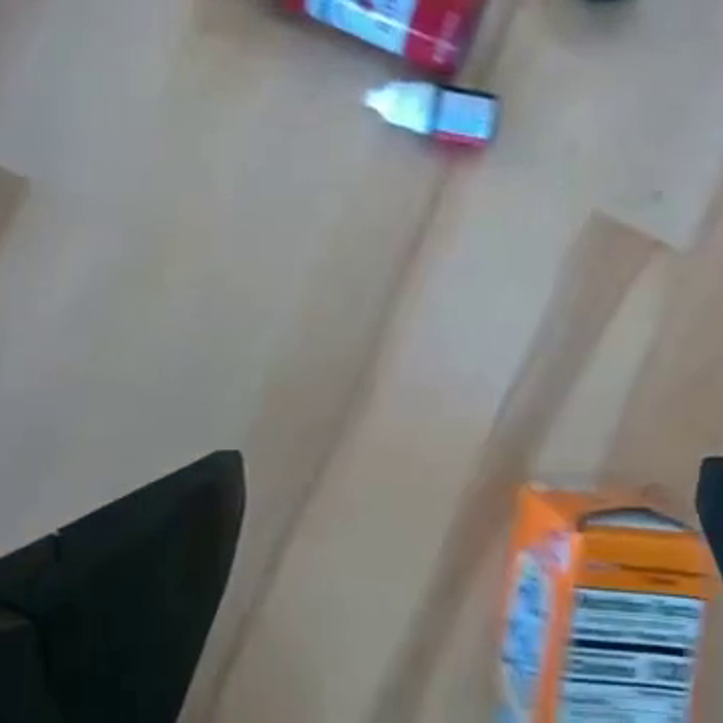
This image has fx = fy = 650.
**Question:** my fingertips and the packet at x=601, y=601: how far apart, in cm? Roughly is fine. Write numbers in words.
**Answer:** nine centimetres

